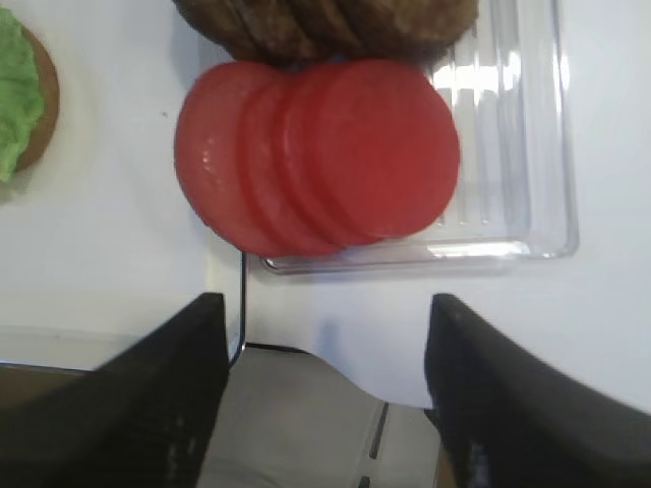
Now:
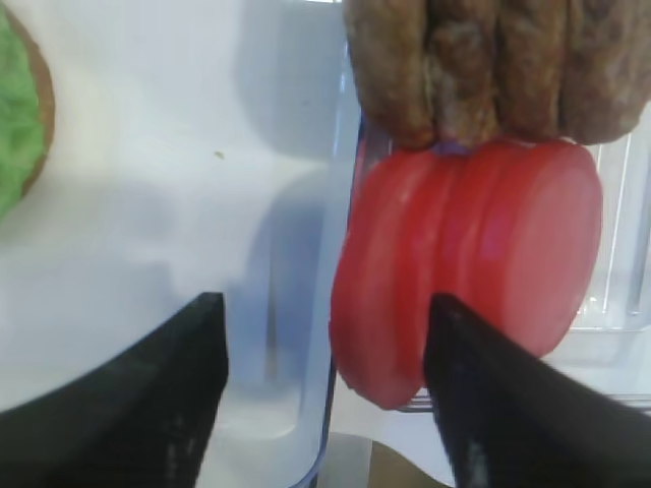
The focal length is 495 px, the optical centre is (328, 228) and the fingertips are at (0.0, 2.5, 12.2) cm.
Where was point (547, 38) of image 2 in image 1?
out of view
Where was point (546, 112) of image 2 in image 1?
[327, 17]
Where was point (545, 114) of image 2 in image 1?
[327, 19]
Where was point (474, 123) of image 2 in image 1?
[268, 26]
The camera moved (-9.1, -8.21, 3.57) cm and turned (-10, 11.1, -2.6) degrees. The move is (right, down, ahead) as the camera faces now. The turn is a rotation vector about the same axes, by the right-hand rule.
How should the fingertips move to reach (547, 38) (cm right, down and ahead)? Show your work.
Match in image 1: out of view, so can't triangulate
Depth by eye ≈ 12.5 cm
Right of the camera = (x - centre x) · depth / focal length = (547 - 328) · 12.5 / 495 = 5.5 cm
Down from the camera = (y - centre y) · depth / focal length = (38 - 228) · 12.5 / 495 = -4.8 cm
Offset = (right, down, depth) - fingertips = (5.5, -4.8, 12.5) - (0.0, 2.5, 12.2) = (5.5, -7.3, 0.3) cm
If I closed now, would that point be between the fingertips? no
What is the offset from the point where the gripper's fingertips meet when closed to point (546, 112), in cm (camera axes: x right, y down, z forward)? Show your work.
Match in image 1: (327, 17)
Lens distortion: small
Without the rotation = (327, 17) rotated by (10, -11.1, 2.6) degrees = (238, -102)
Shift in x = 238 - 546 = -308 px
Pixels from centre = 238 - 328 = -90 px
Depth = (focal length · move right - pixels from centre · move ahead) / shift = (495 · (-9.1) - (-90) · 3.57) / (-308) = (-4504.5 - (-321.3)) / (-308) = -4183.2 / (-308) = 13.6 cm
Right of the camera = (x - centre x) · depth / focal length = (546 - 328) · 13.6 / 495 = 6.0 cm
Down from the camera = (y - centre y) · depth / focal length = (112 - 228) · 13.6 / 495 = -3.2 cm
Offset = (right, down, depth) - fingertips = (6.0, -3.2, 13.6) - (0.0, 2.5, 12.2) = (6.0, -5.7, 1.4) cm
If I closed now, would that point be between the fingertips? no
